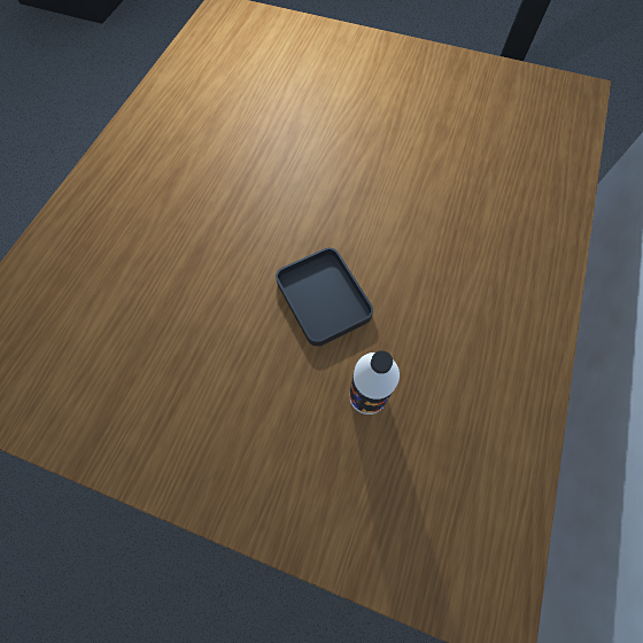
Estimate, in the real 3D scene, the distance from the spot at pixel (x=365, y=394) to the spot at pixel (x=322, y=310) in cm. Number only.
24.8
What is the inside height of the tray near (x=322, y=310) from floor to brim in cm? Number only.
2.0
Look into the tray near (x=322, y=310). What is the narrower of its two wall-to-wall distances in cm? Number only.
13.2
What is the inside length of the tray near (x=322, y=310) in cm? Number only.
17.1
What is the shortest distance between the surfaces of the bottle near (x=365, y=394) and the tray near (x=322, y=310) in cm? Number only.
9.2
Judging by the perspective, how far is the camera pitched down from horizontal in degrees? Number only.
67
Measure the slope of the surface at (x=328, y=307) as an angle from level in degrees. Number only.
0
